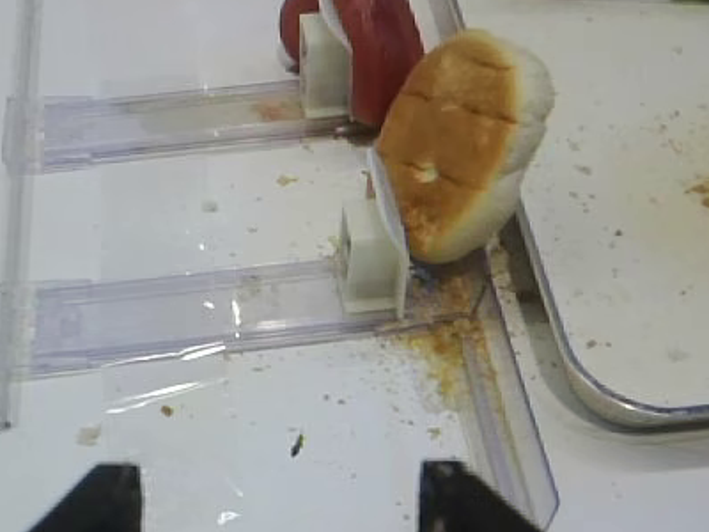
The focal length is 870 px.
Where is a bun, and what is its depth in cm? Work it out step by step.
Location: (461, 132)
Edges: (415, 258), (497, 39)
Span in pixels = √((497 - 415)² + (258 - 39)²) = 234 px
Real span ≈ 8.7 cm
Depth = focal length · real span / span in pixels = 870 · 8.7 / 234 = 32.3 cm
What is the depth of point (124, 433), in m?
0.335
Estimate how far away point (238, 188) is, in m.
0.401
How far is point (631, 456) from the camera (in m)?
0.322
